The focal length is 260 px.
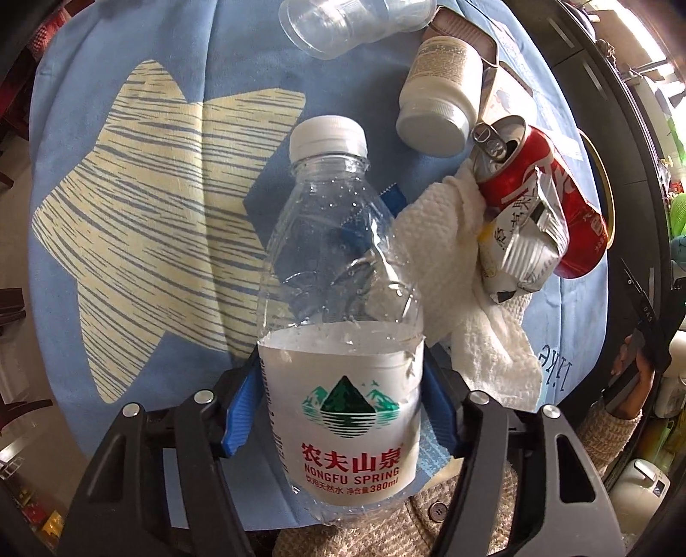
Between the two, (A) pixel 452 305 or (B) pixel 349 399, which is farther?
(A) pixel 452 305

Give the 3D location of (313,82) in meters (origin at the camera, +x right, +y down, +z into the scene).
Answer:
(-0.017, -0.119, 0.126)

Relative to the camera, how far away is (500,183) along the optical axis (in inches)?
4.14

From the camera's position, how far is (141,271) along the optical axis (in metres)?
0.109

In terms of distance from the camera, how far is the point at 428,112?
0.103 m

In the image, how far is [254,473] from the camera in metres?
0.123

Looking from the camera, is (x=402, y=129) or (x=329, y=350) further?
(x=402, y=129)

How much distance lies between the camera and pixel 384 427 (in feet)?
0.238

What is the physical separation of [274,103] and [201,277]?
0.104 m

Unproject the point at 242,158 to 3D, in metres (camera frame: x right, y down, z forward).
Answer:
(-0.051, -0.063, 0.120)

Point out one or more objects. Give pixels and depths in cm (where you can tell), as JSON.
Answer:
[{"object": "clear plastic cup", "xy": [347, 21]}, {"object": "crumpled paper cup", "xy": [521, 253], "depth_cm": 8.4}, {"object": "red soda can", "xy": [577, 230]}, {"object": "white paper towel", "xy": [463, 291], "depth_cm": 11.7}, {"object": "pale star", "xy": [141, 222], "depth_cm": 10.8}, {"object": "white pill bottle", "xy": [441, 98], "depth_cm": 10.1}]

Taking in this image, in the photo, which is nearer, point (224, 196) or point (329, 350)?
point (329, 350)

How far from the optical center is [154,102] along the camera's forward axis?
0.104 metres

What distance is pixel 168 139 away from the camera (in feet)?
0.356

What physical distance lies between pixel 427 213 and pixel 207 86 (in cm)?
14.8

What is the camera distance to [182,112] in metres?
0.109

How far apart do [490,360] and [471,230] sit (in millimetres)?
69

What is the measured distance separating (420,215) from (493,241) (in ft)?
0.118
